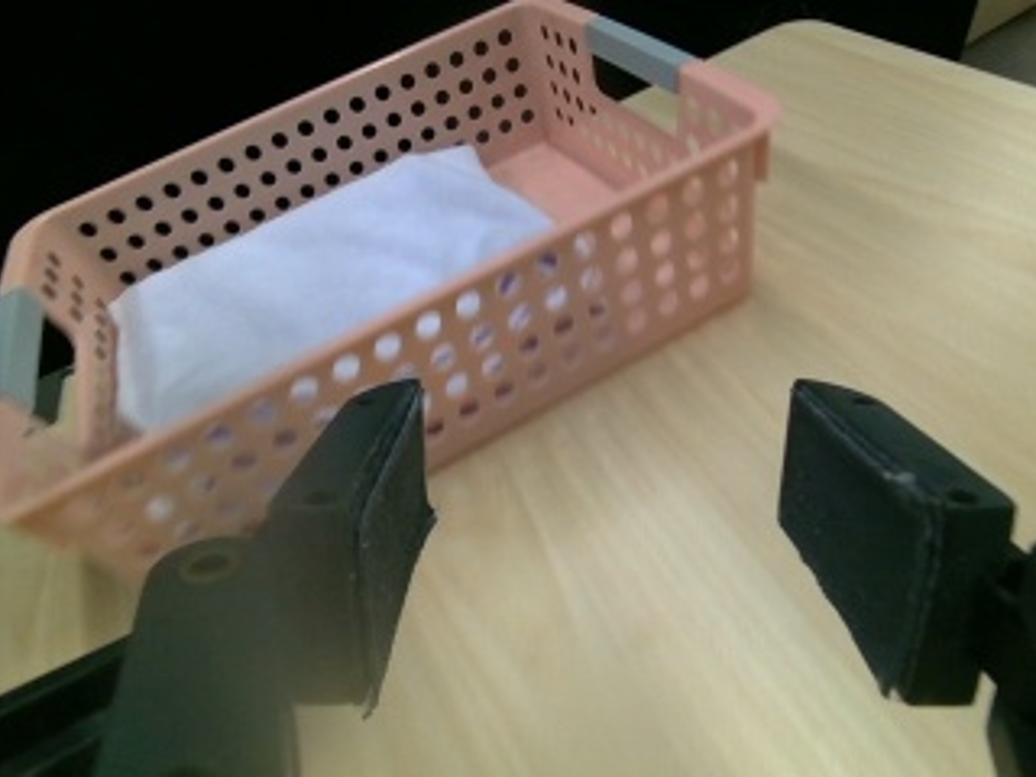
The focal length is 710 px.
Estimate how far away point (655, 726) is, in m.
0.197
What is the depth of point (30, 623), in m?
0.277
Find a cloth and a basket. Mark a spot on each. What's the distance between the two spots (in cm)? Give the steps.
Cloth: pixel (328, 257), depth ≈ 34.5 cm
Basket: pixel (636, 244), depth ≈ 25.5 cm
Offset in the image plane ≈ 13.9 cm
Depth offset = 34.5 - 25.5 = 9.0 cm
Total distance = √(offset in the image plane² + depth offset²) = √(13.9² + 9.0²) = 16.6 cm
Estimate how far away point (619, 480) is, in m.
0.256
